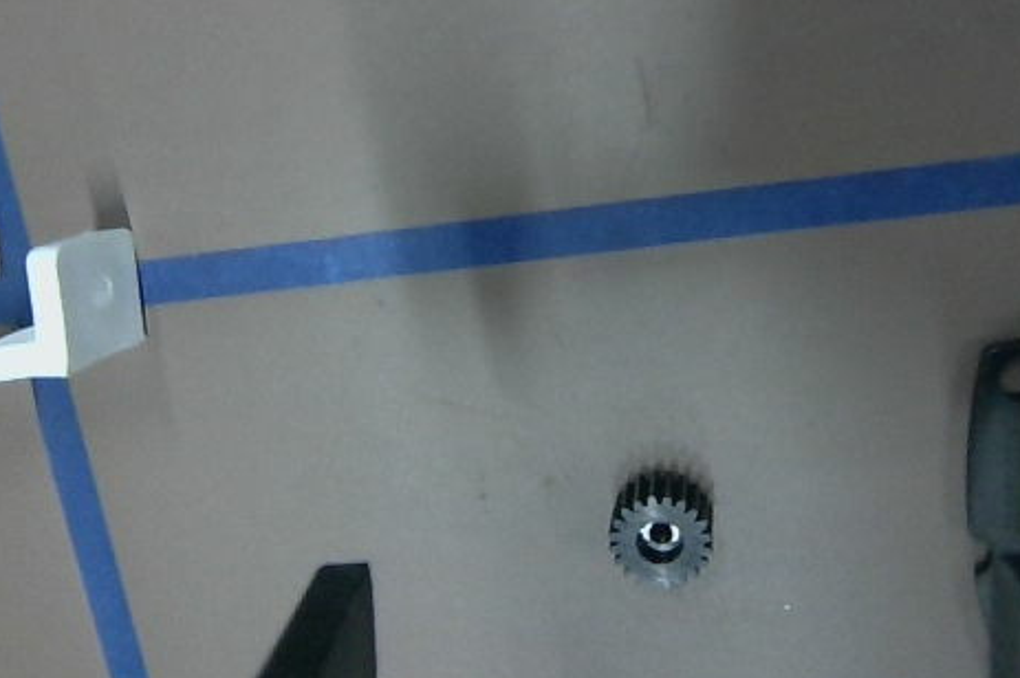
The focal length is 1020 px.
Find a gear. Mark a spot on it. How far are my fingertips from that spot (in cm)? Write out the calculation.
Where the fingertips would meet: at (675, 581), depth ≈ 16.0 cm
Gear: at (662, 525), depth ≈ 21.6 cm
Ahead = object depth - fingertip depth = 21.6 - 16.0 = 5.6 cm
Right of the fingertips ≈ 0.1 cm
Down from the fingertips ≈ 0.8 cm
Distance = sqrt(ahead^2 + right^2 + down^2) = sqrt(5.6^2 + 0.1^2 + 0.8^2) = 5.7 cm
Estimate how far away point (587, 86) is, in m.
0.20
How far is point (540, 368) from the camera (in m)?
0.21
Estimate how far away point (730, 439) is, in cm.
21.4
